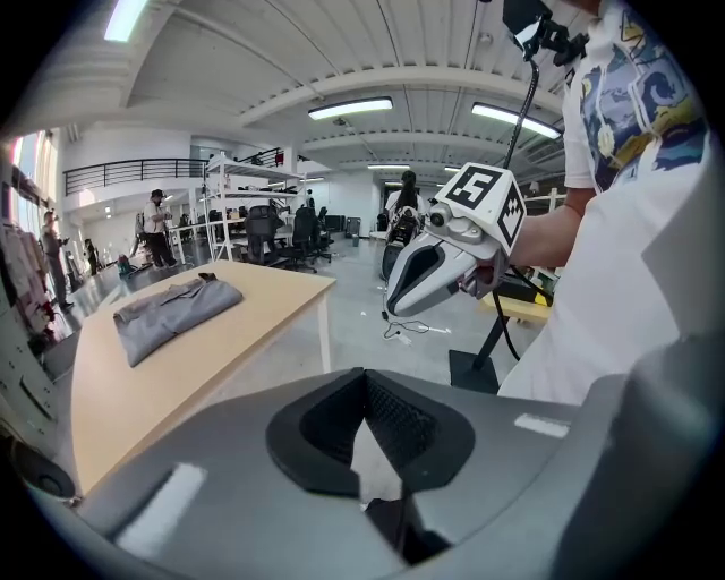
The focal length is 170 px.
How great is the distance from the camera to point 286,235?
3068 millimetres

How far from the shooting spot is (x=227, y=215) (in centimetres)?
202.5

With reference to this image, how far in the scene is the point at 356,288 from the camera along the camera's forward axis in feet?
8.501

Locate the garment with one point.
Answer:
(176, 313)

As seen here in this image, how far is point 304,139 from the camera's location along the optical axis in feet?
10.726

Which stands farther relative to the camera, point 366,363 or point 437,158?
point 437,158

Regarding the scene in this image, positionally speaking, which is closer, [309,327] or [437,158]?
[309,327]

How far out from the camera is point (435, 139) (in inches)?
106.30

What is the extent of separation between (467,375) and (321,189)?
625.0 centimetres

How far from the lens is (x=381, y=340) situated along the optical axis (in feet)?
5.062

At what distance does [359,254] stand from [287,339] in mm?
3323

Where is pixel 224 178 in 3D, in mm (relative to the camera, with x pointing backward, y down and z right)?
(-1759, -1514, -1887)

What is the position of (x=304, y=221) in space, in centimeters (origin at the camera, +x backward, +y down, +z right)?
(-282.7, -116.2, -99.9)

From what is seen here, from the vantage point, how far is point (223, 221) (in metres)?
1.940

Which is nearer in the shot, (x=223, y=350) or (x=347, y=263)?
(x=223, y=350)

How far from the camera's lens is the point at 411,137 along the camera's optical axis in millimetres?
2824

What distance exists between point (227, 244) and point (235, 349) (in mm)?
2491

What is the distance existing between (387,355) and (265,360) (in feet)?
3.326
